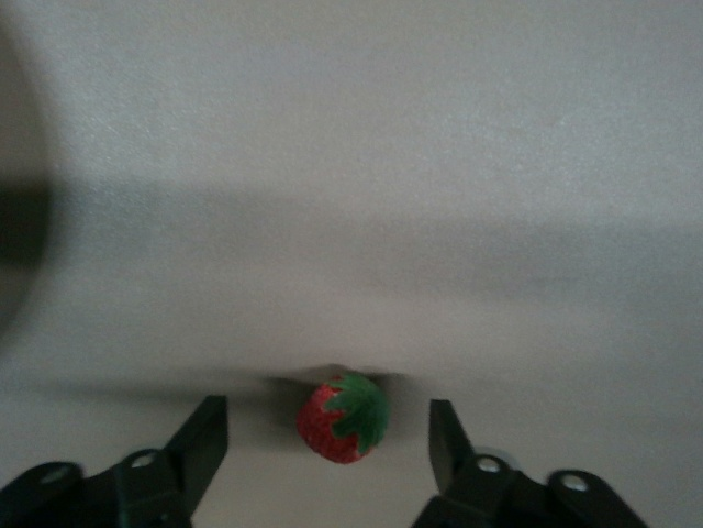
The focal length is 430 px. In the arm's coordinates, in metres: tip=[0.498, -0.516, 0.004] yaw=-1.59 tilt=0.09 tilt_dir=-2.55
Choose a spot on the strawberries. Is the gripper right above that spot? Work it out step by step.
Strawberries: at (343, 417)
Spot straight below the gripper: (328, 429)
Gap right in the picture ≈ 0.006 m
Gap up in the picture ≈ 0.013 m
Picture right, in the arm's axes = (cos(yaw), sin(yaw)) = (cos(-1.59), sin(-1.59)) = (-0.019, -1.000)
Picture up, in the arm's axes = (-sin(yaw), cos(yaw)) = (1.000, -0.019)
Move = gap right × picture right + gap up × picture up = 0.006 × (-0.019, -1.000) + 0.013 × (1.000, -0.019) = (0.013, -0.006) m
Target = tip + move = (0.498, -0.516) + (0.013, -0.006) = (0.511, -0.522) m
Length of the move = √(0.013² + (-0.006)²) = 0.014 m
Lined up (within 0.02 m)? 0.014 < 0.02, so yes
